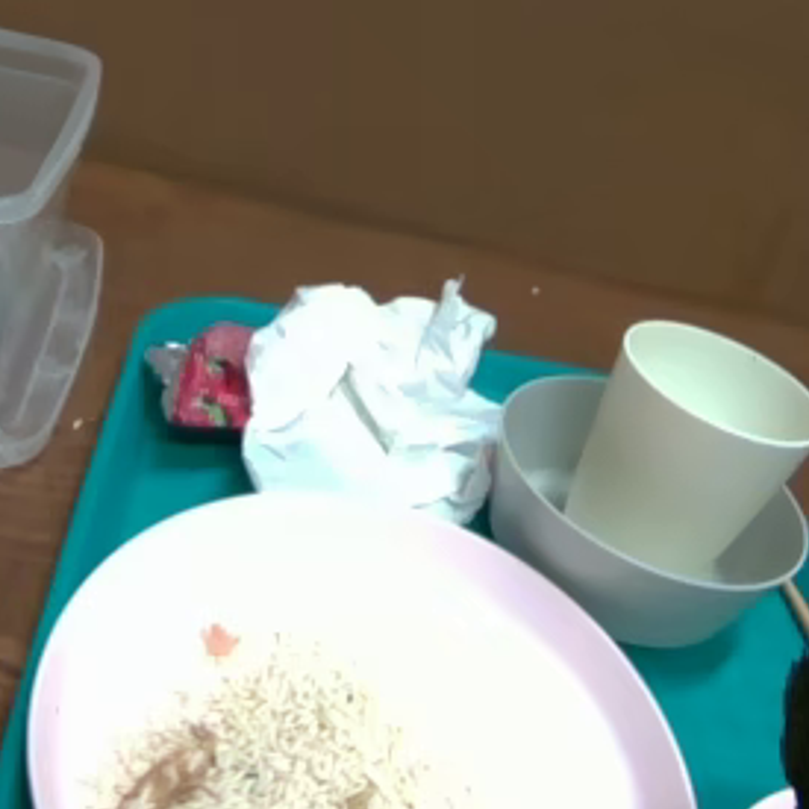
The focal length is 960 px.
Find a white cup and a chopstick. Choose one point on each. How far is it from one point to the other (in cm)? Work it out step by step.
White cup: at (707, 425), depth ≈ 31.4 cm
Chopstick: at (798, 607), depth ≈ 38.3 cm
Gap in the image plane ≈ 10.2 cm
Depth gap = 38.3 - 31.4 = 6.9 cm
Straight-line distance = sqrt(gap in the image plane^2 + depth gap^2) = sqrt(10.2^2 + 6.9^2) = 12.3 cm
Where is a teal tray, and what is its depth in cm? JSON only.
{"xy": [160, 472], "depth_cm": 36.4}
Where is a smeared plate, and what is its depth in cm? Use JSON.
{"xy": [322, 569], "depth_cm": 33.0}
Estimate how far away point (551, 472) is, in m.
0.406
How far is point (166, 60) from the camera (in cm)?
57.1
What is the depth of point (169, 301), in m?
0.480
